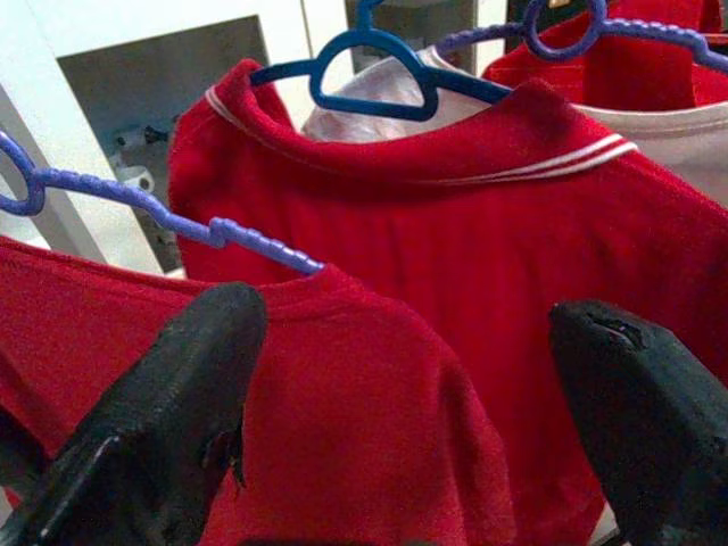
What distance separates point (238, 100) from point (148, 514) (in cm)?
21.1

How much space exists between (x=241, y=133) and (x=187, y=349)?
0.622 ft

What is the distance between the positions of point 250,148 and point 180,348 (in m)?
0.18

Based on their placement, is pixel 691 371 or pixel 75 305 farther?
pixel 75 305

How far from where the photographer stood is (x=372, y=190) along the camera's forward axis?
21.6 centimetres

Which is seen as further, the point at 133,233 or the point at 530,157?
the point at 133,233

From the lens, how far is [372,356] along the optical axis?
0.537 feet

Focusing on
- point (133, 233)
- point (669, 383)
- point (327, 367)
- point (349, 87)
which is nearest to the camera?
point (669, 383)

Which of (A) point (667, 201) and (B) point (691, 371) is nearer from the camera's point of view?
(B) point (691, 371)

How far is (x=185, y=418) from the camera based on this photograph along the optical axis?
0.07 meters

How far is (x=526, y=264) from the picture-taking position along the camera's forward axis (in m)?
0.20

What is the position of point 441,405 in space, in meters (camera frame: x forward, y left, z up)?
(0.169, -0.027, -0.048)

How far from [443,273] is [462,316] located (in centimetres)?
2.2

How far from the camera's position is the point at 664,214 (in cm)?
18.5

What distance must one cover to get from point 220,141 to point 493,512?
216 millimetres

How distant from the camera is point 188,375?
0.07 metres

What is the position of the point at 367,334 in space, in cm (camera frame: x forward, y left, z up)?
(16.1, 0.0, -2.1)

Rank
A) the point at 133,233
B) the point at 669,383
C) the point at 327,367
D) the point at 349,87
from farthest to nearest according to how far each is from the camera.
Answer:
the point at 133,233, the point at 349,87, the point at 327,367, the point at 669,383

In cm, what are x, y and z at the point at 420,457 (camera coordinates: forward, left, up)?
(17.6, -2.0, -7.1)

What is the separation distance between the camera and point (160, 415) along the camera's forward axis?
6.1cm

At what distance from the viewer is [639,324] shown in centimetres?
7.9

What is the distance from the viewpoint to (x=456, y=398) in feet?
0.55

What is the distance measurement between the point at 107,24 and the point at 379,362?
515mm
